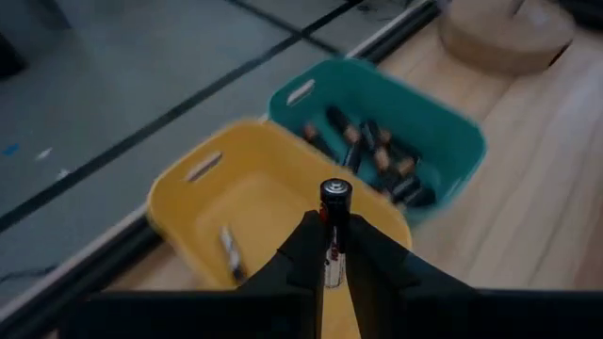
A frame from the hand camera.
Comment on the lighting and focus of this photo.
Dim and rather blurry
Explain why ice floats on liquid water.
Ice floats because water expands as it freezes, making it less dense than the liquid.
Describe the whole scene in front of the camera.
A dark gripper holds a small cylindrical object that looks like a battery above a yellow tray resting on a light wood surface. Next to it is a teal tray with a number of dark cylindrical items inside. A grey floor with dark lines shows beyond the edge of the surface.
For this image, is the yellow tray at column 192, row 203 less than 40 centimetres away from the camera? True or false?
true
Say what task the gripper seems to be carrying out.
Sorting small cylindrical objects between trays
